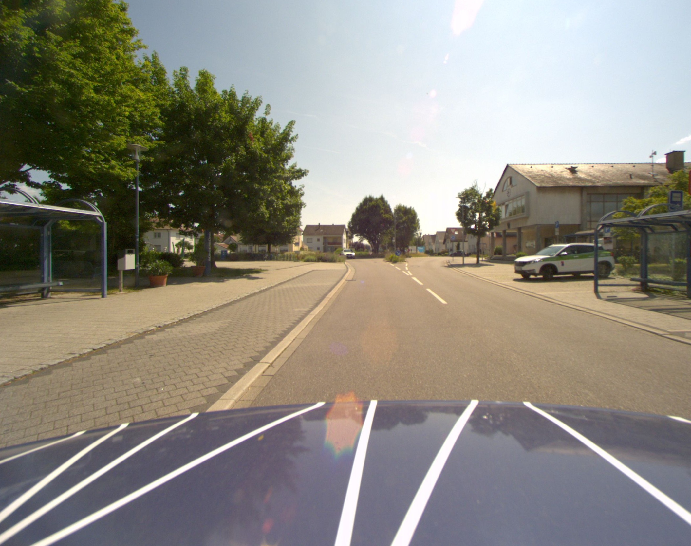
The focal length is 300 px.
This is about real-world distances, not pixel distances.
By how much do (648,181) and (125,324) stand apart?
39.4m

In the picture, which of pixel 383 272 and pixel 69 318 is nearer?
pixel 69 318

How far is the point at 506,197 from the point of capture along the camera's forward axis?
33415 mm

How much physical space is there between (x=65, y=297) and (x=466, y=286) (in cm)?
1304

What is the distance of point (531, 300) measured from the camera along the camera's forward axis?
8.96 m

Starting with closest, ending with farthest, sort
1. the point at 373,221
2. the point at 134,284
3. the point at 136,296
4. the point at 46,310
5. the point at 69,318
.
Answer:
the point at 69,318
the point at 46,310
the point at 136,296
the point at 134,284
the point at 373,221

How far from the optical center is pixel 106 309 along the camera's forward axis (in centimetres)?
808

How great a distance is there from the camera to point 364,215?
162ft

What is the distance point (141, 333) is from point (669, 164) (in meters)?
46.6

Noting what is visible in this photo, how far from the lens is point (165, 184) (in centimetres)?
1484

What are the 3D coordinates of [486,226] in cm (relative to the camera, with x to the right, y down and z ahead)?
(1363, -445, 2718)

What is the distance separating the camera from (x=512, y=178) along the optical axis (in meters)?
33.8

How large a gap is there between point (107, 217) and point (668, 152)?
1968 inches

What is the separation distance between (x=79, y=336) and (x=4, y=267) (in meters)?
12.0

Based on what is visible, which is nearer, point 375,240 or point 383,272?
point 383,272

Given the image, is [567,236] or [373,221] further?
[373,221]

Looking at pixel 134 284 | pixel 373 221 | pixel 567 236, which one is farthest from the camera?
pixel 373 221

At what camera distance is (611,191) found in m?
26.0

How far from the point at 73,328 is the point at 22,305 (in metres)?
4.04

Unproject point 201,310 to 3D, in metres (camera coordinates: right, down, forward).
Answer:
(-3.55, 0.92, 7.98)

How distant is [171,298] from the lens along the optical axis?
9.71 meters

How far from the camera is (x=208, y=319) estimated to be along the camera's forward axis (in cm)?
730

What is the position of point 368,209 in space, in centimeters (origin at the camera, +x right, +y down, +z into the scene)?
(408, -1064, 4929)
